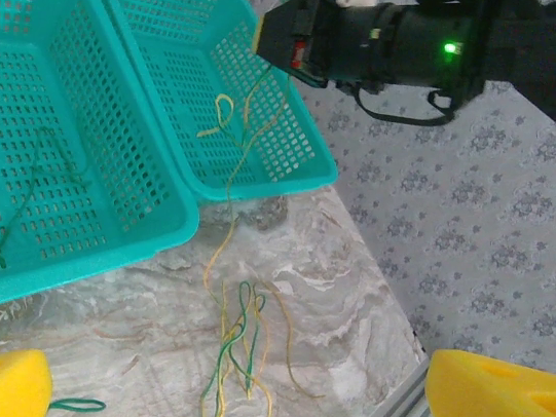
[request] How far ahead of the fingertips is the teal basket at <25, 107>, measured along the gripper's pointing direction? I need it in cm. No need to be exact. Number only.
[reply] 38
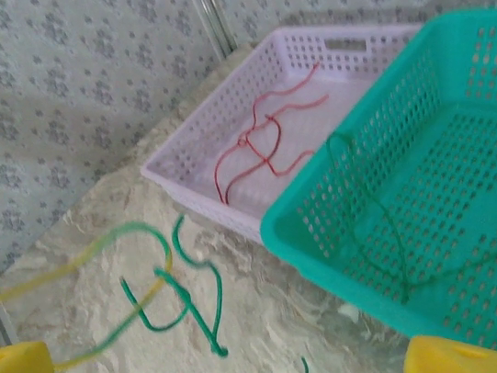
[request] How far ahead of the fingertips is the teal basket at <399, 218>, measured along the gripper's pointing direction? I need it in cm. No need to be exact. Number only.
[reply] 28
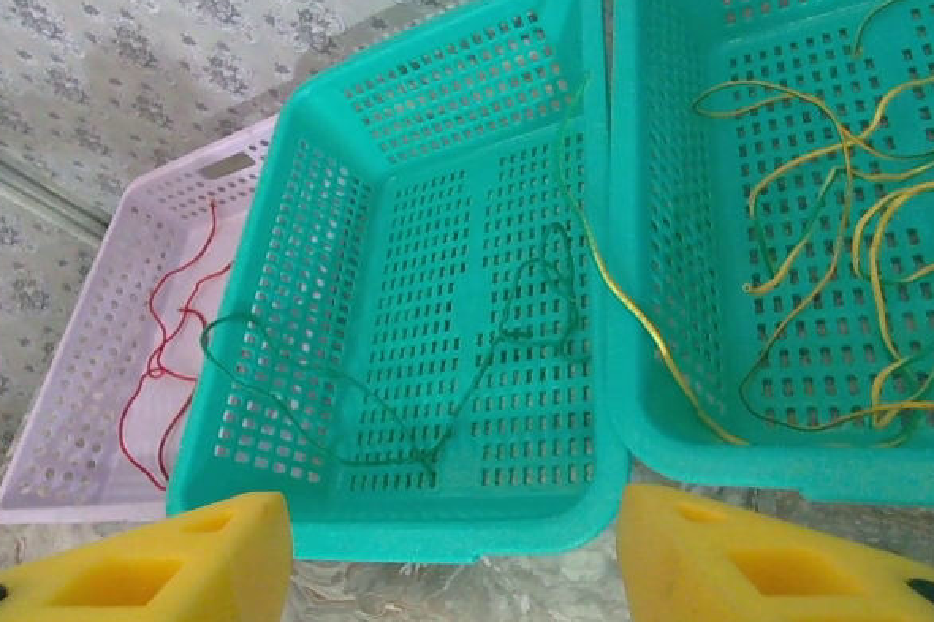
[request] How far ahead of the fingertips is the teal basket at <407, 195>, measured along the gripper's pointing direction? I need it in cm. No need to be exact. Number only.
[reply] 44
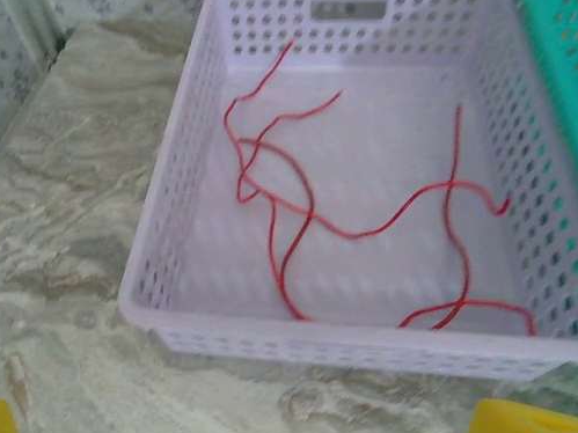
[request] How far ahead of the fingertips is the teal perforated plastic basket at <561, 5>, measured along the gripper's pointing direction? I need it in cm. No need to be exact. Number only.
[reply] 35
